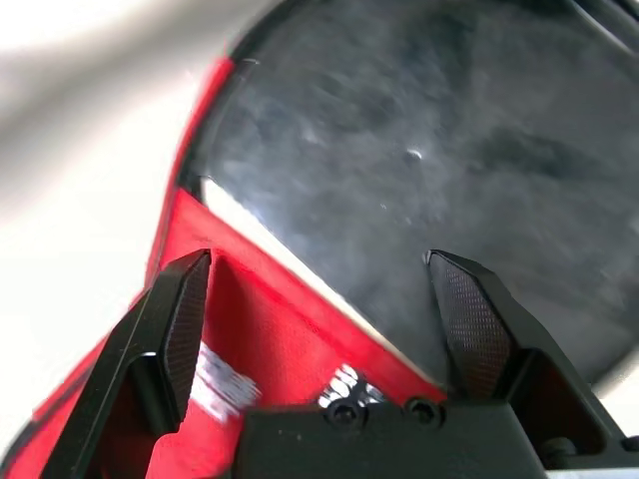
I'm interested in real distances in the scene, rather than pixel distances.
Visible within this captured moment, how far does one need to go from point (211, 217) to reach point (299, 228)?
0.04 metres

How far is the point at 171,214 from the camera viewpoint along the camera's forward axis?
0.15 m

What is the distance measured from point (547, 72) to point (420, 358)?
11.8cm

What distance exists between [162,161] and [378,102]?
0.294 ft

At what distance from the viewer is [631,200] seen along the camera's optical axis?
14.2 cm

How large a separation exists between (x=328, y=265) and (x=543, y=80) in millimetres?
107

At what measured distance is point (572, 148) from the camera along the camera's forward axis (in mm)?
146

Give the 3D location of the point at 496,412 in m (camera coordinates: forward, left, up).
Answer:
(0.065, -0.030, -0.029)

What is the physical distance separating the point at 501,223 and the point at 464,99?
0.05 m

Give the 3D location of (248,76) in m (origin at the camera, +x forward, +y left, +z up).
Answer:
(0.160, 0.027, 0.067)

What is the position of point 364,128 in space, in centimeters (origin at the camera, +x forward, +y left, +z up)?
(15.4, -2.0, 4.4)

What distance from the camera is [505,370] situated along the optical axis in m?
0.09

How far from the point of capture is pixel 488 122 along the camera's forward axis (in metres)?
0.15

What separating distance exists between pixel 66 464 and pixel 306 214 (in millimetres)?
111

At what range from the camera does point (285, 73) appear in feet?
0.52

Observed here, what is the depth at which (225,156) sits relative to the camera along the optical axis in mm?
161

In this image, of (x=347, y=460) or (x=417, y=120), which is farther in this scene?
(x=417, y=120)

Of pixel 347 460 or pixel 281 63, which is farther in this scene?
pixel 281 63

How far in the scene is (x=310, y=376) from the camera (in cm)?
14.7

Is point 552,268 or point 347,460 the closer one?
point 347,460

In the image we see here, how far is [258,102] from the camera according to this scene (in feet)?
0.52
